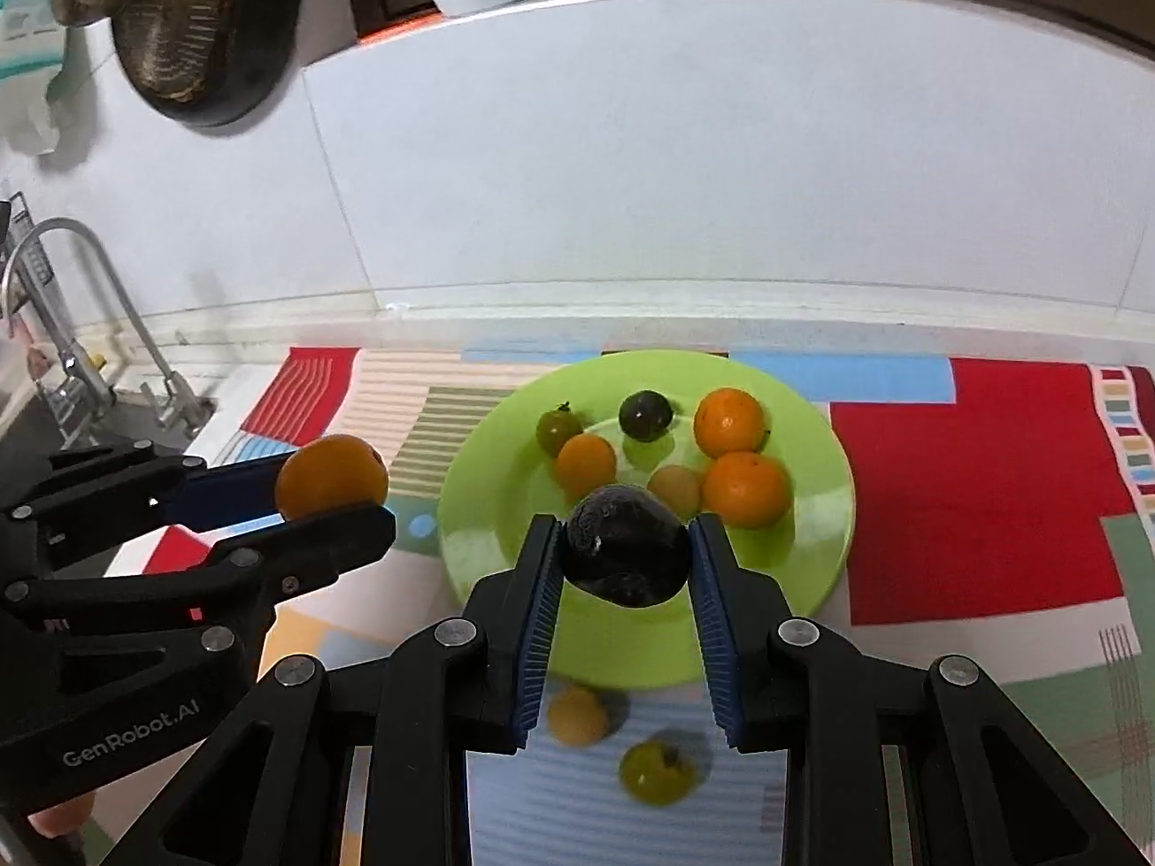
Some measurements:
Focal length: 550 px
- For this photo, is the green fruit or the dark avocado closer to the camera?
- The dark avocado
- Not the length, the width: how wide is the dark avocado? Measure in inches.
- 1.1 inches
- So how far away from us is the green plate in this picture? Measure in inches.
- 9.6 inches
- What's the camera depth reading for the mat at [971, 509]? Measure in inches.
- 9.9 inches
